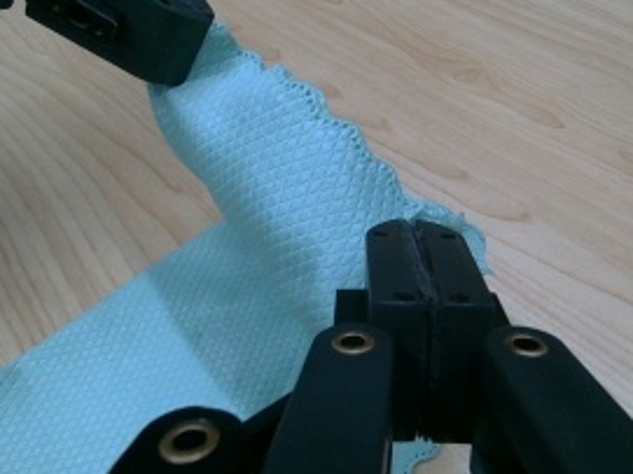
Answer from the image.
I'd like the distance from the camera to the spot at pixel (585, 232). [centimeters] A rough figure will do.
20
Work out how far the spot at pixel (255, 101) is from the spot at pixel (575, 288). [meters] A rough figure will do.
0.14
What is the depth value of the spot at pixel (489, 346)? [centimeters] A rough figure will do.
7
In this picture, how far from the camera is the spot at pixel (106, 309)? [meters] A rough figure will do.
0.20
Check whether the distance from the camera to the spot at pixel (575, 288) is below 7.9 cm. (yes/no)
no
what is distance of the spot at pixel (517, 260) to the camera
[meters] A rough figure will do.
0.19
